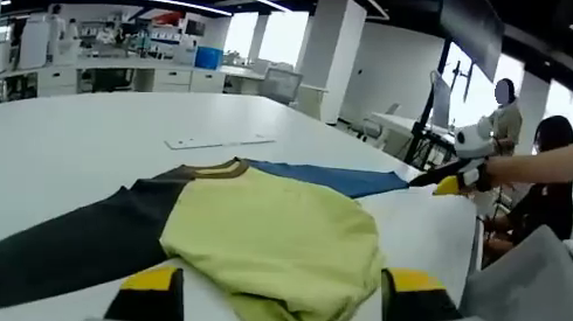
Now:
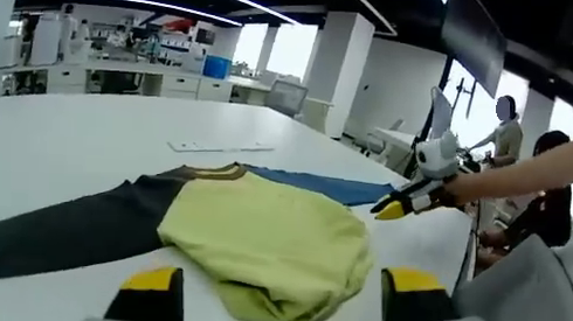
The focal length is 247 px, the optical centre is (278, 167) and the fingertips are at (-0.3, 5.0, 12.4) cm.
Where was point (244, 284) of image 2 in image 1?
[259, 295]
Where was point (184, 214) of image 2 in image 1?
[186, 220]
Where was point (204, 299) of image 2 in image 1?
[216, 312]
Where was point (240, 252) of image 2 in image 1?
[248, 259]
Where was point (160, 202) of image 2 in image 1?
[159, 207]
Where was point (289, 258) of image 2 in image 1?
[303, 263]
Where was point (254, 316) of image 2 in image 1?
out of view
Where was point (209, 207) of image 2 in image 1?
[212, 209]
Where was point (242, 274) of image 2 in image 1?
[256, 286]
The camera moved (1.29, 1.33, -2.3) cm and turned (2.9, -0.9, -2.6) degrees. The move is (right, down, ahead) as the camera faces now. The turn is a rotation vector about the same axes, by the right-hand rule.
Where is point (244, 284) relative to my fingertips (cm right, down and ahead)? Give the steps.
In image 1: (259, 295)
Lens distortion: too large to triangulate
Estimated depth ≈ 23.0 cm
Right of the camera ≈ -3.5 cm
Down from the camera ≈ 12.0 cm
From the fingertips = (right, down, depth) - fingertips = (-3.5, 12.0, 23.0) - (-0.3, 5.0, 12.4) = (-3.2, 7.0, 10.6) cm
Between the fingers? no
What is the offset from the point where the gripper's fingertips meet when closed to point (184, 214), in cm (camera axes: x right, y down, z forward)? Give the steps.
In image 1: (186, 220)
Lens distortion: small
With the camera's turn undone = (186, 220) rotated by (-2.9, 0.9, 2.6) degrees = (187, 229)
Parallax in y = 229 - 214 = 15 px
Pixels from centre = 229 - 167 = 62 px
Depth = (focal length × move down - pixels from centre × move ahead) / parallax = (247 × 1.33 - 62 × (-2.3)) / 15 = (328.51 - (-142.6)) / 15 = 471.11 / 15 = 31.4 cm
Right of the camera ≈ -12.9 cm
Down from the camera ≈ 6.4 cm
From the fingertips = (right, down, depth) - fingertips = (-12.9, 6.4, 31.4) - (-0.3, 5.0, 12.4) = (-12.6, 1.4, 19.0) cm
Between the fingers? no
